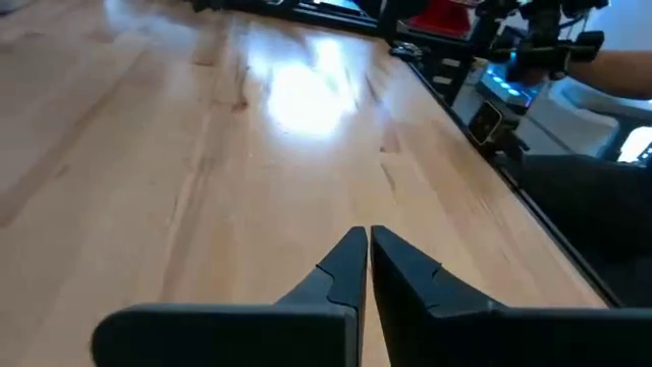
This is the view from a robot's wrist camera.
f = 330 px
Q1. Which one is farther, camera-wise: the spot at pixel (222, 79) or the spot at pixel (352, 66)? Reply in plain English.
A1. Measured from the camera, the farther of the spot at pixel (222, 79) and the spot at pixel (352, 66) is the spot at pixel (352, 66).

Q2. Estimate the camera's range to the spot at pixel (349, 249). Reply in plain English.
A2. The distance from the camera to the spot at pixel (349, 249) comes out to 87 millimetres.

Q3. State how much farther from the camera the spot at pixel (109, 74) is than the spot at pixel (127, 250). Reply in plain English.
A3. The depth gap between the spot at pixel (127, 250) and the farther spot at pixel (109, 74) is 151 millimetres.

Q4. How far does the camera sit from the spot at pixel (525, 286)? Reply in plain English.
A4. The spot at pixel (525, 286) appears at a camera distance of 233 millimetres.

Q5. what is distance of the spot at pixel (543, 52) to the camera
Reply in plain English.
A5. The depth of the spot at pixel (543, 52) is 458 millimetres.

